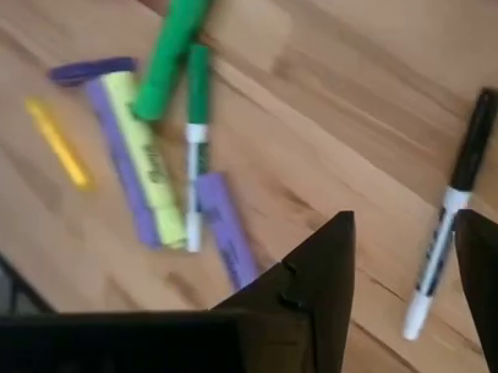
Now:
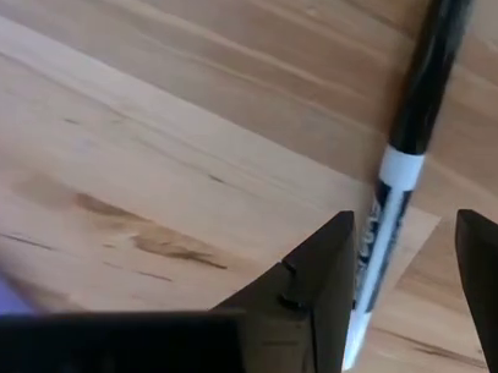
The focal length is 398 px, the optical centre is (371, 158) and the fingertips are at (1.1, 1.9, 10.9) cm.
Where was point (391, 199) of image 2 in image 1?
[445, 217]
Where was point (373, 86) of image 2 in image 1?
[444, 149]
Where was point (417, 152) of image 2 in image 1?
[463, 189]
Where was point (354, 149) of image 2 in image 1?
[429, 185]
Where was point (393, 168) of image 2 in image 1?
[449, 198]
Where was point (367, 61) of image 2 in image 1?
[442, 135]
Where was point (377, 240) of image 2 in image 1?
[436, 243]
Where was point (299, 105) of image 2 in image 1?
[404, 156]
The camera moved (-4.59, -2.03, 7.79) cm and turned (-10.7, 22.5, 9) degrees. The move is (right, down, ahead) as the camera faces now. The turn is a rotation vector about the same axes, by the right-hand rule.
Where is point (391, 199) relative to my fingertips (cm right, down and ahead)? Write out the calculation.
Same point in image 1: (445, 217)
Lens distortion: small
Corrected for the turn = (445, 217) rotated by (10.7, -22.5, -9) degrees = (289, 142)
Parallax in x = 289 − 391 = -102 px
Pixels from centre = 289 − 371 = -82 px
Depth = (focal length × move right − pixels from centre × move ahead) / parallax = (398 × (-4.59) − (-82) × 7.79) / (-102) = (-1826.82 − (-638.78)) / (-102) = -1188.04 / (-102) = 11.6 cm
Right of the camera = (x − centre x) × depth / focal length = (391 − 371) × 11.6 / 398 = 0.6 cm
Down from the camera = (y − centre y) × depth / focal length = (199 − 158) × 11.6 / 398 = 1.2 cm
From the fingertips = (right, down, depth) − fingertips = (0.6, 1.2, 11.6) − (1.1, 1.9, 10.9) = (-0.5, -0.7, 0.7) cm
Between the fingers? maybe
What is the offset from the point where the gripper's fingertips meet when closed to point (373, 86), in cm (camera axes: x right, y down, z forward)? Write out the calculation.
Same point in image 1: (444, 149)
Lens distortion: small
Corrected for the turn = (444, 149) rotated by (10.7, -22.5, -9) degrees = (277, 73)
Parallax in x = 277 − 373 = -96 px
Pixels from centre = 277 − 371 = -94 px
Depth = (focal length × move right − pixels from centre × move ahead) / parallax = (398 × (-4.59) − (-94) × 7.79) / (-96) = (-1826.82 − (-732.26)) / (-96) = -1094.56 / (-96) = 11.4 cm
Right of the camera = (x − centre x) × depth / focal length = (373 − 371) × 11.4 / 398 = 0.1 cm
Down from the camera = (y − centre y) × depth / focal length = (86 − 158) × 11.4 / 398 = -2.1 cm
From the fingertips = (right, down, depth) − fingertips = (0.1, -2.1, 11.4) − (1.1, 1.9, 10.9) = (-1.0, -4.0, 0.5) cm
Between the fingers? no
